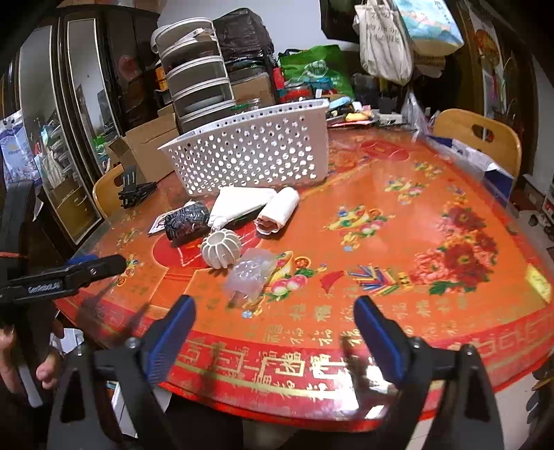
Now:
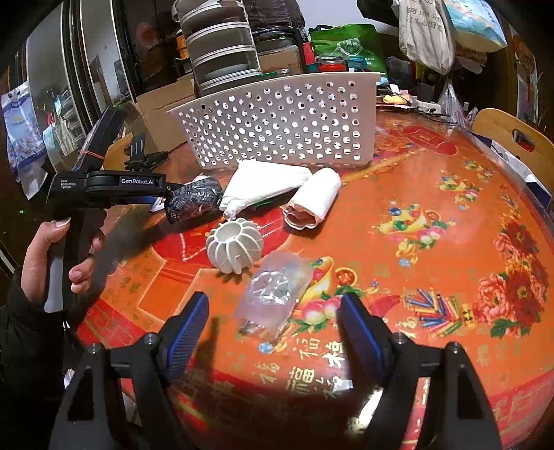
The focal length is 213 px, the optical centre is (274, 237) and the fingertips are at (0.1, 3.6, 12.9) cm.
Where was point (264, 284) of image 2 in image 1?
[242, 270]
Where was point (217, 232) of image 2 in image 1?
[208, 239]
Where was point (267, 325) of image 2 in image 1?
[247, 299]
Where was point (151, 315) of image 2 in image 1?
[160, 307]
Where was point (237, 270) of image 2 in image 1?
[224, 265]
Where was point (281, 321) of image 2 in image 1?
[257, 295]
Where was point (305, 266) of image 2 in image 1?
[272, 258]
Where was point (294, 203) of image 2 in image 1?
[261, 215]
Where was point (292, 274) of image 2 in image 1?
[261, 262]
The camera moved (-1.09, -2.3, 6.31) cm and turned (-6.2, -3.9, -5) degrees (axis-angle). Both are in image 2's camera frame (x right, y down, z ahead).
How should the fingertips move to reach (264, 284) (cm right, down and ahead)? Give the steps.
Same point in image 1: (242, 270)
Lens distortion: small
Without the rotation = (242, 270) rotated by (6.2, 3.9, 5) degrees = (255, 244)
Shift in y = 244 - 284 = -40 px
Pixels from centre = 244 - 237 = 7 px
Depth = (focal length * move down - pixels from centre * move ahead) / shift = (213 * (-2.3) - 7 * 6.31) / (-40) = (-489.9 - 44.17) / (-40) = -534.07 / (-40) = 13.4 cm
Right of the camera = (x - centre x) * depth / focal length = (264 - 274) * 13.4 / 213 = -0.6 cm
Down from the camera = (y - centre y) * depth / focal length = (284 - 237) * 13.4 / 213 = 3.0 cm
From the fingertips = (right, down, depth) - fingertips = (-0.6, 3.0, 13.4) - (0.1, 3.6, 12.9) = (-0.7, -0.6, 0.5) cm
Between the fingers? maybe
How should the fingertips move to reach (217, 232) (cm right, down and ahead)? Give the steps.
Same point in image 1: (208, 239)
Lens distortion: small
Without the rotation = (208, 239) rotated by (6.2, 3.9, 5) degrees = (224, 211)
Shift in y = 211 - 232 = -21 px
Pixels from centre = 211 - 237 = -26 px
Depth = (focal length * move down - pixels from centre * move ahead) / shift = (213 * (-2.3) - (-26) * 6.31) / (-21) = (-489.9 - (-164.06)) / (-21) = -325.84 / (-21) = 15.5 cm
Right of the camera ~ -4.3 cm
Down from the camera ~ -0.4 cm
From the fingertips = (right, down, depth) - fingertips = (-4.3, -0.4, 15.5) - (0.1, 3.6, 12.9) = (-4.4, -4.0, 2.6) cm
Between the fingers? no
